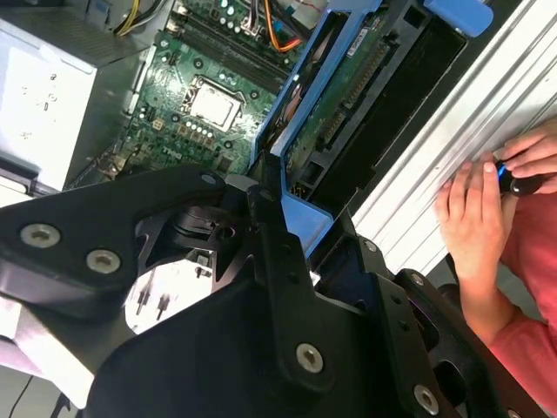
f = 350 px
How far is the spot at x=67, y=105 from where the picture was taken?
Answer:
29 cm
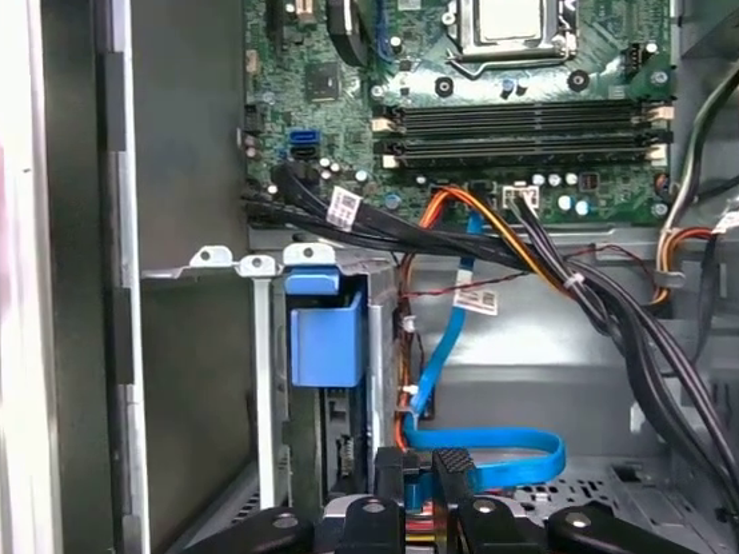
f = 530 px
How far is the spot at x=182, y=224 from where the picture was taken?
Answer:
24 cm
